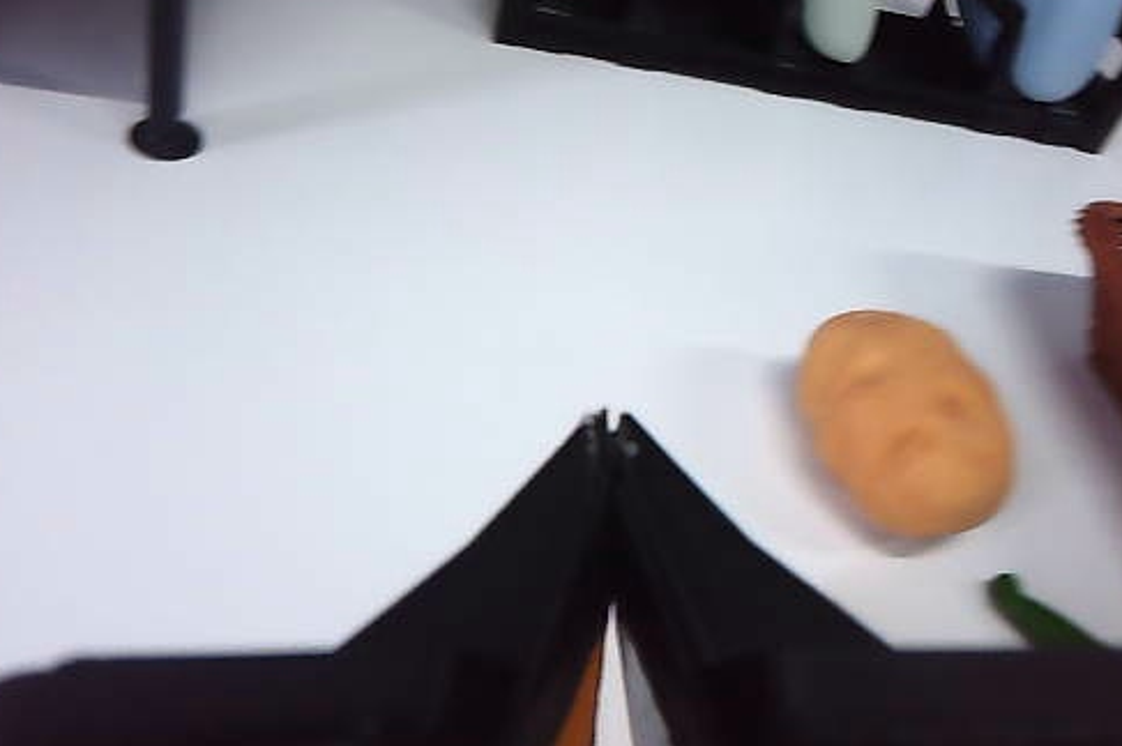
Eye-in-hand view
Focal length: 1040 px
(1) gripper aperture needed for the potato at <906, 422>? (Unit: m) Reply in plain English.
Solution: About 0.086 meters, judging by the image.
